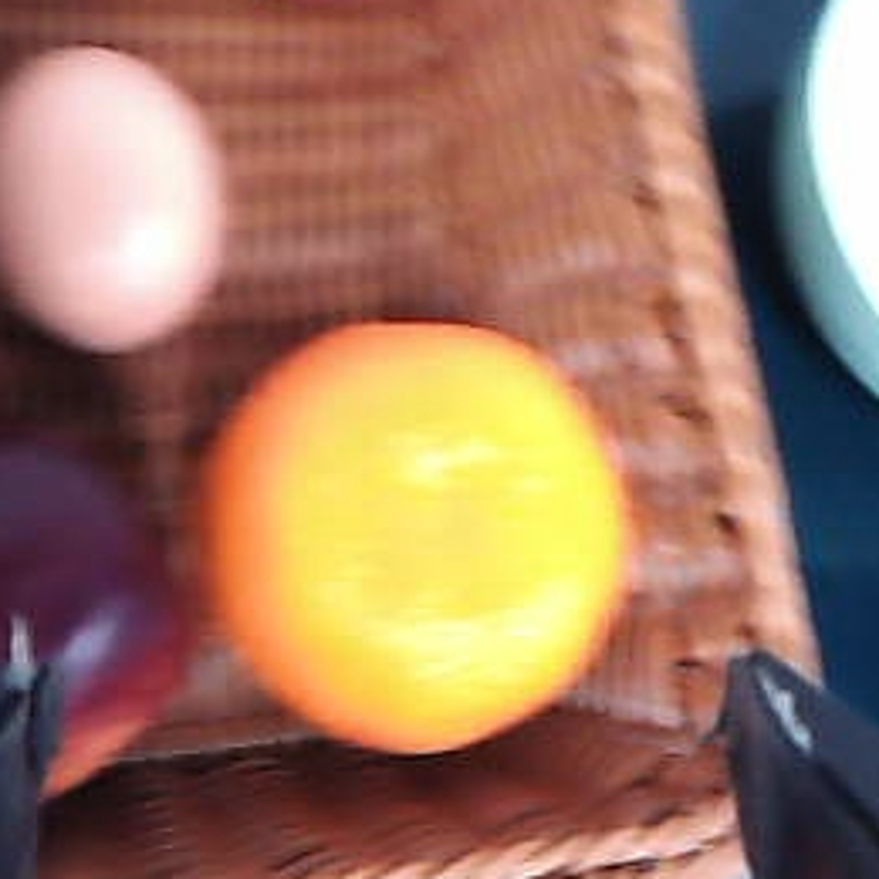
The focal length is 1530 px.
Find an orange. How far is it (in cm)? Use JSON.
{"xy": [417, 525], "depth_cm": 25.6}
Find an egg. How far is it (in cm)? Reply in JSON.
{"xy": [96, 167], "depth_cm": 28.3}
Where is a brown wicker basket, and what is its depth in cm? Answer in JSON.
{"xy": [478, 150], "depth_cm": 33.9}
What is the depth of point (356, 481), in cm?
25.8
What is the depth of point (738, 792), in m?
0.123
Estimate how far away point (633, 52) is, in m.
0.308
